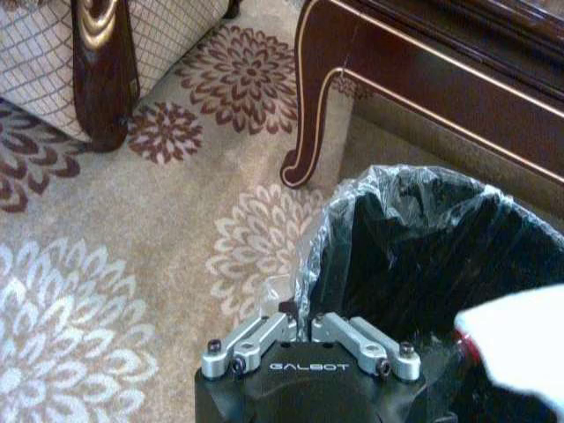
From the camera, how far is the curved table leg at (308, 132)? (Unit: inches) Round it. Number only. 29
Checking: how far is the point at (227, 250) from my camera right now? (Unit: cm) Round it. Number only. 71
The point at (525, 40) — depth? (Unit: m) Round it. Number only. 0.51
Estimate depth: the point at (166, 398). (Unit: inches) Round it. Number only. 21
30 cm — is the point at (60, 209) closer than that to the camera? no
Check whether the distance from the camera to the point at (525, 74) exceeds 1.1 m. no
